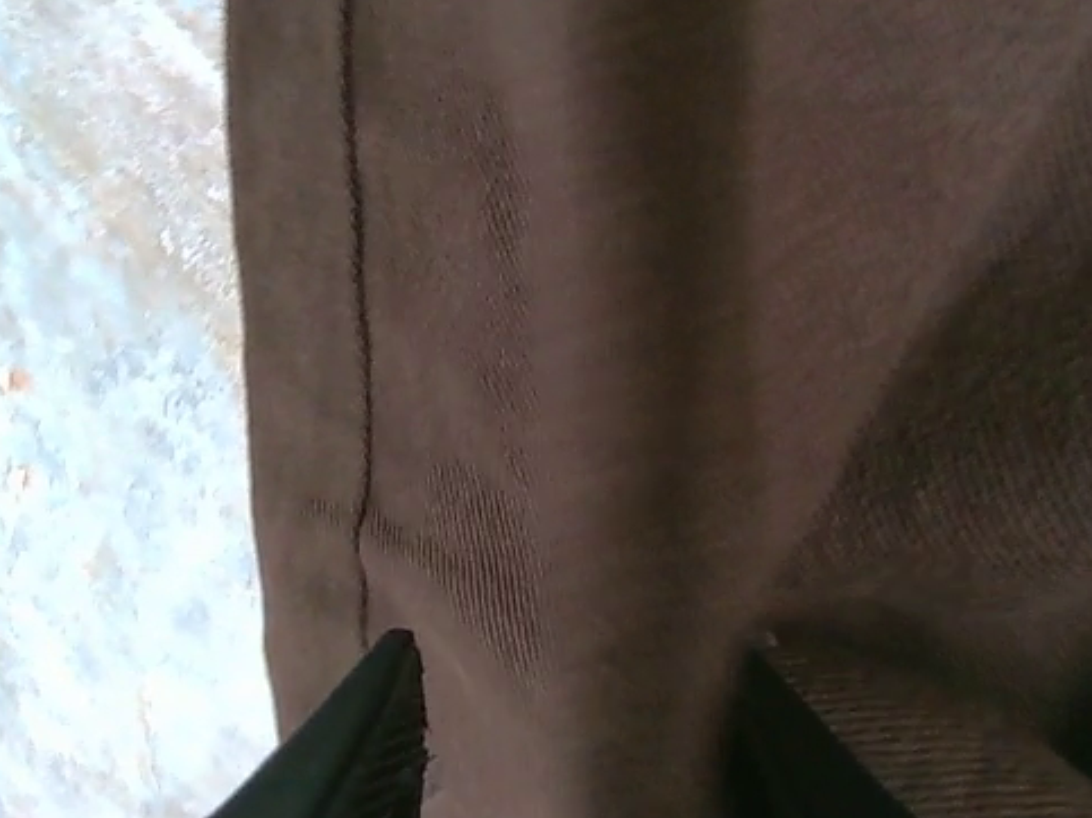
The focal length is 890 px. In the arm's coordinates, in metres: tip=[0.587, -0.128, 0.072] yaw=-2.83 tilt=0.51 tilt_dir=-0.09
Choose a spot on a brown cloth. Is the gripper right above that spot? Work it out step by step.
Brown cloth: pixel (758, 206)
Spot straight below the gripper: (712, 497)
Error right in the picture: about 0.009 m
Error up in the picture: about 0.047 m
Picture right, in the arm's axes = (cos(yaw), sin(yaw)) = (cos(-2.83), sin(-2.83)) = (-0.952, -0.307)
Picture up, in the arm's axes = (-sin(yaw), cos(yaw)) = (0.307, -0.952)
Move = error right * picture right + error up * picture up = 0.009 * (-0.952, -0.307) + 0.047 * (0.307, -0.952) = (0.006, -0.048) m
New position = tip + move = (0.587, -0.128) + (0.006, -0.048) = (0.593, -0.176) m
Distance to move = sqrt(0.006^2 + (-0.048)^2) = 0.048 m
Lined up (within 0.02 m)? 0.048 >= 0.02, so no
